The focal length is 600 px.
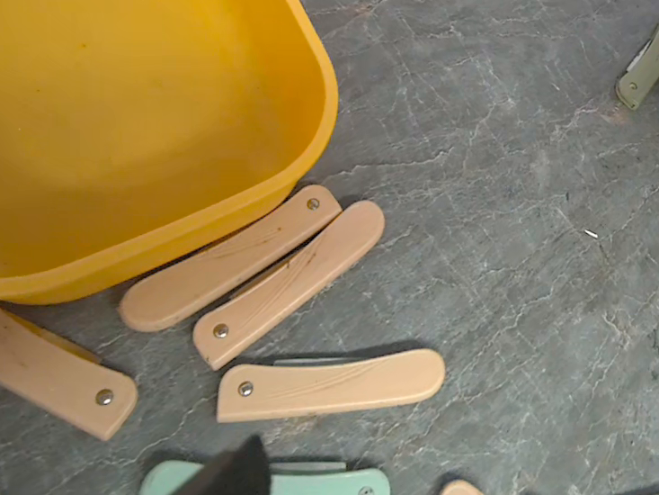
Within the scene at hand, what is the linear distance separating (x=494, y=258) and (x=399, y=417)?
0.09m

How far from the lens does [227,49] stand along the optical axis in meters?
0.35

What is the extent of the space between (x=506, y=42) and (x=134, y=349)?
0.26 m

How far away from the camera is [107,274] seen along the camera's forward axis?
0.28 meters

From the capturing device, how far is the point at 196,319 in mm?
319

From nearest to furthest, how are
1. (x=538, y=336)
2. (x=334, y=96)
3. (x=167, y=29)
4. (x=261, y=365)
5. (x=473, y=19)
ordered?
(x=334, y=96) → (x=261, y=365) → (x=538, y=336) → (x=167, y=29) → (x=473, y=19)

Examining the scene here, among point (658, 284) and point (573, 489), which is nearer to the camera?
point (573, 489)

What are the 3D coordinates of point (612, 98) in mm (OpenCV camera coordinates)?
(193, -94, 382)

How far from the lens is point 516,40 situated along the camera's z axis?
1.265ft

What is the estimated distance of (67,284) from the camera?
26.3cm

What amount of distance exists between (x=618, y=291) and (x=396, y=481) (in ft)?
0.52

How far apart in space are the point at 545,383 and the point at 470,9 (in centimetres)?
22.9

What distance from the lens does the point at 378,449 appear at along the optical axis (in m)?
0.31

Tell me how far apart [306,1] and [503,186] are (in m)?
0.16

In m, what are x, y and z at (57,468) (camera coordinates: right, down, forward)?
(-0.095, 0.076, 0.300)

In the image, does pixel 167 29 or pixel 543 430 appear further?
pixel 167 29

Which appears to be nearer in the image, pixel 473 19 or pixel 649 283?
pixel 649 283

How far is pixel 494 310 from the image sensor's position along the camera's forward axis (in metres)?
0.33

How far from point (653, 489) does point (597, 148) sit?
0.19 metres

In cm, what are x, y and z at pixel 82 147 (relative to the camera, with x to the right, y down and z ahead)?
(-10.6, -4.6, 33.2)

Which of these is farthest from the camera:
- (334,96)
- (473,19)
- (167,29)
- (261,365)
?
(473,19)

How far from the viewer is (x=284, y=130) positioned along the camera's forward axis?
331 millimetres

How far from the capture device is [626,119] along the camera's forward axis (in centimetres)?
38.0
